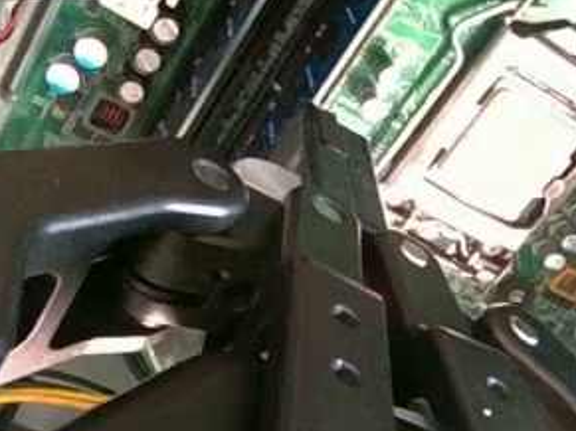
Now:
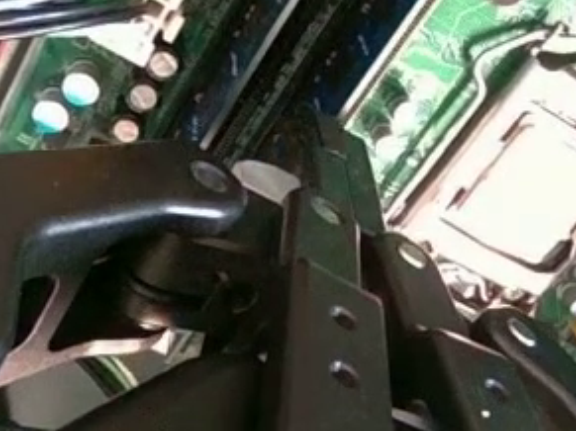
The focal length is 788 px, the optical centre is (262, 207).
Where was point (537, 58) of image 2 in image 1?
[510, 26]
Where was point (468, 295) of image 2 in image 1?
[450, 252]
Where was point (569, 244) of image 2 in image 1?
[542, 201]
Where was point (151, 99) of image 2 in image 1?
[155, 63]
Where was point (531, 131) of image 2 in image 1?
[505, 95]
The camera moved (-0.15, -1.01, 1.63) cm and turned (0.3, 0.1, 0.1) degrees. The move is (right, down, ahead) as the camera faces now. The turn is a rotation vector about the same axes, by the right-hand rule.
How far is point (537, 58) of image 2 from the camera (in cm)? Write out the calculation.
Match in image 1: (510, 26)
Lens distortion: small
Without the rotation = (510, 26) rotated by (-0.3, -0.1, -0.1) degrees = (508, 30)
Parallax in x = 508 − 537 = -29 px
Pixels from centre = 508 − 262 = 246 px
Depth = (focal length × move right − pixels from centre × move ahead) / parallax = (788 × (-0.15) − 246 × 1.63) / (-29) = (-118.2 − 400.98) / (-29) = -519.18 / (-29) = 17.9 cm
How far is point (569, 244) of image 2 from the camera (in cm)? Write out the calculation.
Match in image 1: (542, 201)
Lens distortion: small
Without the rotation = (542, 201) rotated by (-0.3, -0.1, -0.1) degrees = (540, 205)
Parallax in y = 205 − 244 = -39 px
Pixels from centre = 205 − 207 = -2 px
Depth = (focal length × move down − pixels from centre × move ahead) / parallax = (788 × (-1.01) − (-2) × 1.63) / (-39) = (-795.88 − (-3.26)) / (-39) = -792.62 / (-39) = 20.3 cm
